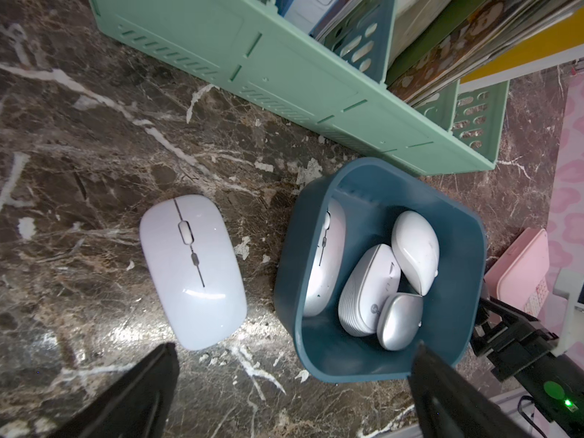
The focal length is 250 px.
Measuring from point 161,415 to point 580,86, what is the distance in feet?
3.295

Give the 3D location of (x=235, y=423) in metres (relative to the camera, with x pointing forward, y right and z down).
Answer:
(0.218, -0.050, 0.170)

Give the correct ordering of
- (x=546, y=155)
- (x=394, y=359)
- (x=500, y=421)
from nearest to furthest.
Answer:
(x=500, y=421), (x=394, y=359), (x=546, y=155)

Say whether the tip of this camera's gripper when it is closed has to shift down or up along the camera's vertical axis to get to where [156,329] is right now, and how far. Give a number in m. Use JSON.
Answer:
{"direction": "down", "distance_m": 0.027}

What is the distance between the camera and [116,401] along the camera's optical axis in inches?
2.52

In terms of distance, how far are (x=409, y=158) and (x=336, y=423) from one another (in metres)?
0.285

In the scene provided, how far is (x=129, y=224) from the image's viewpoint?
171 mm

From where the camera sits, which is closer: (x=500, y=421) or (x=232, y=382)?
(x=500, y=421)

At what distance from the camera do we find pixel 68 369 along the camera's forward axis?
16.0cm

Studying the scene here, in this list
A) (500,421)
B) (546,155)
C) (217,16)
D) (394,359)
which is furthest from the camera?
(546,155)

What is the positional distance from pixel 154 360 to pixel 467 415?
9.5 centimetres

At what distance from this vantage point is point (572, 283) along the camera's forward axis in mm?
273

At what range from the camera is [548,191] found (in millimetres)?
542

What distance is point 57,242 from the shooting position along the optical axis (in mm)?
154

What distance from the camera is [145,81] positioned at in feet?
0.560

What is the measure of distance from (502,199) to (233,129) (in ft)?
1.597

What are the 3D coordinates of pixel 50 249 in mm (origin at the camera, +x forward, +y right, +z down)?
(152, -150, 17)

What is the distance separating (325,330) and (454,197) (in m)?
0.271

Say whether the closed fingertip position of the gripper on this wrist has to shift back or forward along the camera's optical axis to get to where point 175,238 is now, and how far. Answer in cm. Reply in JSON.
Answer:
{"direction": "forward", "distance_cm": 7.1}

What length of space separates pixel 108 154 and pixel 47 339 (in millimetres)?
116

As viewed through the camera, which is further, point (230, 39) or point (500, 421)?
point (230, 39)

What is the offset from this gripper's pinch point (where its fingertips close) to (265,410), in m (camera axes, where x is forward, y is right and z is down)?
(0.136, -0.025, 0.119)

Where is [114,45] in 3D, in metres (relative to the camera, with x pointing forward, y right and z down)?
(0.161, -0.117, -0.107)

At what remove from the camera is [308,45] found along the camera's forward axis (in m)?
0.130

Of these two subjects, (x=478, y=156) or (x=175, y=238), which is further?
(x=478, y=156)

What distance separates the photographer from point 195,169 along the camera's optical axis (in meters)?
0.189

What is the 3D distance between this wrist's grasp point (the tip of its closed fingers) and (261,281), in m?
0.130
